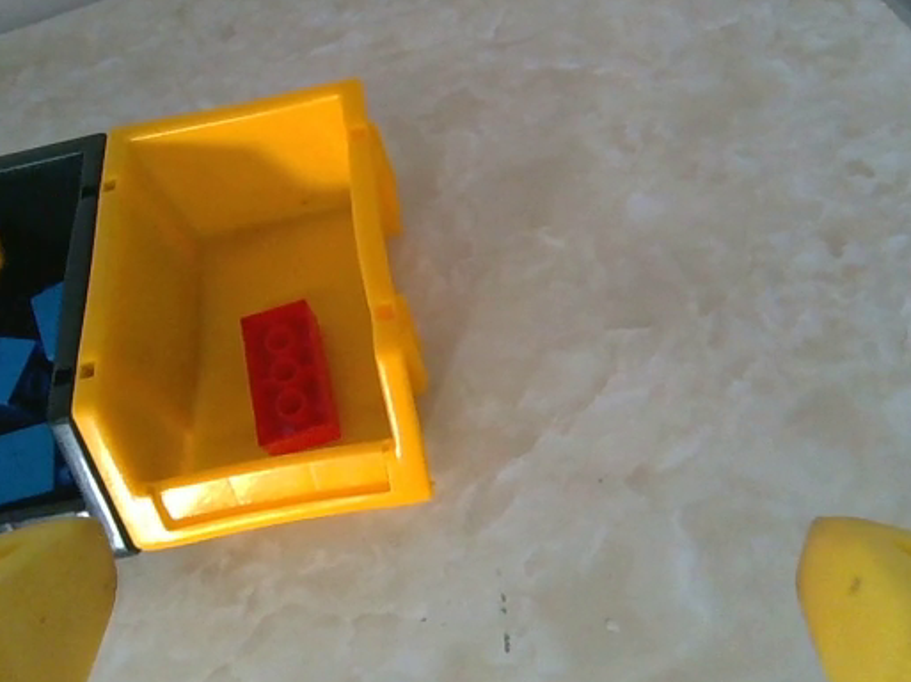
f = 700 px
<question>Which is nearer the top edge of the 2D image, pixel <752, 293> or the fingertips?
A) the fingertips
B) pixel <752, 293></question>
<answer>B</answer>
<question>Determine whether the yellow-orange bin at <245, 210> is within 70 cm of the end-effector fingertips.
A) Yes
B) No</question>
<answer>A</answer>
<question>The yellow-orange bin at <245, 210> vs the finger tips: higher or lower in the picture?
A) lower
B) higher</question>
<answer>B</answer>
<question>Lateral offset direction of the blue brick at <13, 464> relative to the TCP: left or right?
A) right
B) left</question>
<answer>B</answer>
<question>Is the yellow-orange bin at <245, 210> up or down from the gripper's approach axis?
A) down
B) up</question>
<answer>A</answer>
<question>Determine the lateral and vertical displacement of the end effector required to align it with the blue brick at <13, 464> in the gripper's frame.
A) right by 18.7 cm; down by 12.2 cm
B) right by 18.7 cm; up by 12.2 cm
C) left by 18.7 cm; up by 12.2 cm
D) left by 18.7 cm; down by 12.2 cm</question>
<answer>D</answer>
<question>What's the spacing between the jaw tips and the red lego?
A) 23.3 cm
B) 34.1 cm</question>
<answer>A</answer>
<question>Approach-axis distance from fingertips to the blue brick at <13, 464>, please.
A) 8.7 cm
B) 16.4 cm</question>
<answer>B</answer>
